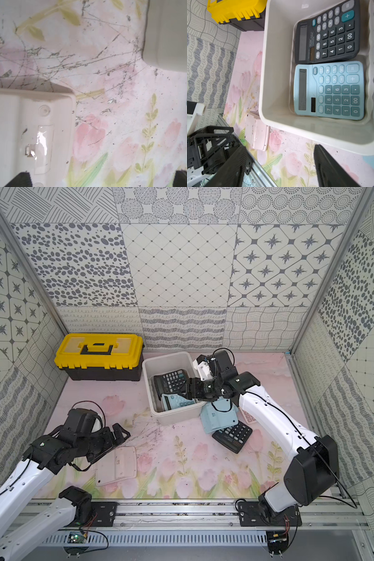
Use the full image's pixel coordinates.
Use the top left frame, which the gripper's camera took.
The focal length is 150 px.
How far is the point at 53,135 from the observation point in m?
0.186

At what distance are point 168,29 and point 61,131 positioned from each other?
197 mm

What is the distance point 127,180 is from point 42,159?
201 millimetres

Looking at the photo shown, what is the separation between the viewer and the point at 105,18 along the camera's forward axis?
226 millimetres

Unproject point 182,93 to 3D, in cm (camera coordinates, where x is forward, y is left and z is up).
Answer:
(34.0, -20.5, 0.0)

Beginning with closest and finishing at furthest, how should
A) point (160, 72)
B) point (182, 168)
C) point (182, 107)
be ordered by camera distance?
1. point (160, 72)
2. point (182, 107)
3. point (182, 168)

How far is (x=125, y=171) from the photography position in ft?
0.972

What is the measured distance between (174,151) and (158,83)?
181 millimetres

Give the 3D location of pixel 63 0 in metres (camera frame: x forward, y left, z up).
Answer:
(0.196, 0.038, 0.111)

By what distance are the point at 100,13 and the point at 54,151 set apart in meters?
0.188

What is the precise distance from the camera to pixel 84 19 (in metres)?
0.212

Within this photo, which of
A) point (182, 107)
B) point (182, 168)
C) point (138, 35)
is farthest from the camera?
point (182, 168)

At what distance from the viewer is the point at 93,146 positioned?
0.252 meters

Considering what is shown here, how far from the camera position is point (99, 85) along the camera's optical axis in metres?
0.238

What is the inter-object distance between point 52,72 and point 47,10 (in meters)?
0.070

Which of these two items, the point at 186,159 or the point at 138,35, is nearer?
the point at 138,35

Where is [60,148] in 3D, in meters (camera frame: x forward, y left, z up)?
(0.204, 0.043, -0.069)

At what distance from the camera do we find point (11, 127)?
0.548ft

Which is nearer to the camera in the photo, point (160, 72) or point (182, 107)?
point (160, 72)

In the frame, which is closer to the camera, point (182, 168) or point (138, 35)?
point (138, 35)

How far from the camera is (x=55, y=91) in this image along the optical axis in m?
0.210

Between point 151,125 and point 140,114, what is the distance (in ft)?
0.139

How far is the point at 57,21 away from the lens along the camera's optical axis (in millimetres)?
198
